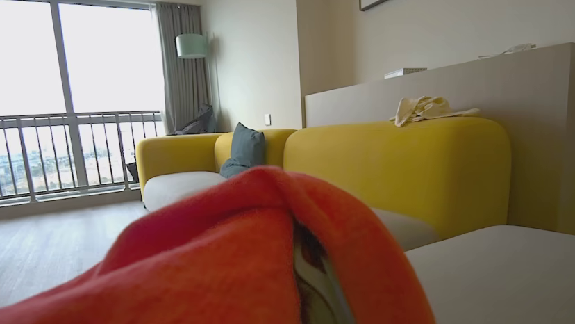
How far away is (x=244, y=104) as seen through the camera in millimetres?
2839

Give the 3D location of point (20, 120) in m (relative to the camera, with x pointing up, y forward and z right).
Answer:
(0.377, 3.035, -2.432)

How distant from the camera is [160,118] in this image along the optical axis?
11.763 feet

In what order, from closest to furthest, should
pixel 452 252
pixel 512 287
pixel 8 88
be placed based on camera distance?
pixel 512 287
pixel 452 252
pixel 8 88

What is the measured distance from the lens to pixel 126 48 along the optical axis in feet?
11.20

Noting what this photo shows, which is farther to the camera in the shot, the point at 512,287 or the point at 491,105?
the point at 491,105

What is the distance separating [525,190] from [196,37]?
2.99 metres

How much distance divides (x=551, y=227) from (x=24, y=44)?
156.06 inches

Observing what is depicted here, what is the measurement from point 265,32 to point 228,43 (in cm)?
67.6

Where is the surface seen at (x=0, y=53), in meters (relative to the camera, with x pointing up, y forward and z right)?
(0.961, 2.940, -2.550)

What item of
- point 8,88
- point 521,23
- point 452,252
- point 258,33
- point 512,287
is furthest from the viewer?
point 8,88

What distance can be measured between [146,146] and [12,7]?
1872mm

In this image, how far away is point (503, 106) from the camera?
3.621 feet

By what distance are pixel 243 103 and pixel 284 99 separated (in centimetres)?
64.8

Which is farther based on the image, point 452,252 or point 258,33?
point 258,33

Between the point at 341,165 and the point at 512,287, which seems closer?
the point at 512,287

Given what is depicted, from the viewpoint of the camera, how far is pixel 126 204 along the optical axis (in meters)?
3.17

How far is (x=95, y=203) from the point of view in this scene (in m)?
3.27

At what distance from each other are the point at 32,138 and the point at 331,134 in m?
3.02

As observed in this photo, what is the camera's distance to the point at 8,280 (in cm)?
161.5

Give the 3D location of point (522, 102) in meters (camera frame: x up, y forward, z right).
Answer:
(0.183, 1.054, 0.722)

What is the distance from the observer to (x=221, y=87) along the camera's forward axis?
320.0cm

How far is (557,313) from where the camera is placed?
509 millimetres
